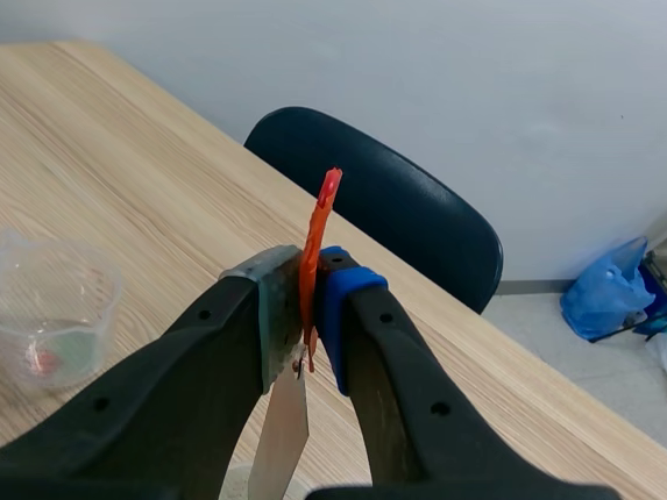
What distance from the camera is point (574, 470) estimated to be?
1.446ft

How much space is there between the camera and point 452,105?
3.541 ft

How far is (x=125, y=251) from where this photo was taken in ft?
1.593

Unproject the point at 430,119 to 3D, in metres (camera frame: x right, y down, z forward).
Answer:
(0.234, -0.317, 1.096)

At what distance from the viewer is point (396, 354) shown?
0.077m

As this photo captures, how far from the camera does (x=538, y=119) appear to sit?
1.172m

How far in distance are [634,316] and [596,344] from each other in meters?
0.182

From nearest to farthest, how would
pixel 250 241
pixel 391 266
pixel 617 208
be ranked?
pixel 250 241 < pixel 391 266 < pixel 617 208

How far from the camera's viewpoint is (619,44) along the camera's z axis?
3.475ft

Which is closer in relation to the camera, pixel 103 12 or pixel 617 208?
pixel 103 12

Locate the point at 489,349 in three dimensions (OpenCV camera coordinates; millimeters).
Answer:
(185, 118, 531)

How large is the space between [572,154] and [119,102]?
3.890 feet

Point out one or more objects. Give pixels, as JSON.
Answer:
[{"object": "strip", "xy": [281, 436]}]

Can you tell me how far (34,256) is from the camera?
354 mm

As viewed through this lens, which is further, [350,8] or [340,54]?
[340,54]

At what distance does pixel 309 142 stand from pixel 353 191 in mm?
101

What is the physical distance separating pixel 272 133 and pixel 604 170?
116.3 centimetres

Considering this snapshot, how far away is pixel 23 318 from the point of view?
400mm
